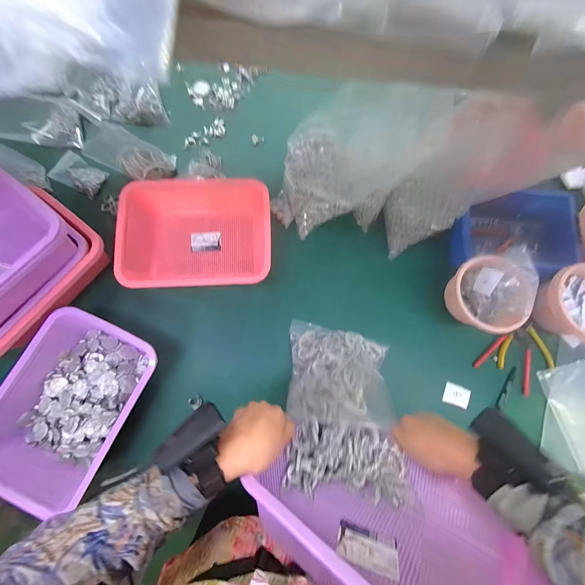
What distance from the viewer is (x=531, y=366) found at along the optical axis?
55.5 cm

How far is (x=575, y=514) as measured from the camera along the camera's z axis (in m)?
0.21

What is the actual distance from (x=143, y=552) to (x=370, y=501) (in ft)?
0.93

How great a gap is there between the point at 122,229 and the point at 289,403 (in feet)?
1.55

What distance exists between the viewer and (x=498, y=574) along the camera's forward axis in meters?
0.28

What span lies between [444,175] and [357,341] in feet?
1.15

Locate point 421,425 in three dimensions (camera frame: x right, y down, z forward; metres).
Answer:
(0.173, 0.179, 0.339)

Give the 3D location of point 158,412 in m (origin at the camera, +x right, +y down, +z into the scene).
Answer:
(-0.269, 0.240, 0.507)

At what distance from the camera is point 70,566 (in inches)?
8.32

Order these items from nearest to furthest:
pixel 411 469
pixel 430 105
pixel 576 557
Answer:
1. pixel 576 557
2. pixel 411 469
3. pixel 430 105

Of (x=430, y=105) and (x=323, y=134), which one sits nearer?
(x=430, y=105)

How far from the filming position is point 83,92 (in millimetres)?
645

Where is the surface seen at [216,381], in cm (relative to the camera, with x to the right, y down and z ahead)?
(-16.9, 19.8, 55.9)

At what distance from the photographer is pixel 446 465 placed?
0.986 ft

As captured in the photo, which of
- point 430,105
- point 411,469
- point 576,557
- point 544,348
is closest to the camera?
point 576,557

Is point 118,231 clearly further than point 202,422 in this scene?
Yes

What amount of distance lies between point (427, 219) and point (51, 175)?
0.88 meters

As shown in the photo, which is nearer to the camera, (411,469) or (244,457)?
(244,457)

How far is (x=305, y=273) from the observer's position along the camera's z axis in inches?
24.93

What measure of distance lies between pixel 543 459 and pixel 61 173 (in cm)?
97.3

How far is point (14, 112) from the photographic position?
2.166ft

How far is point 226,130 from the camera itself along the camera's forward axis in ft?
2.15

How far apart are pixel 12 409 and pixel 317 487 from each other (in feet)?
1.86
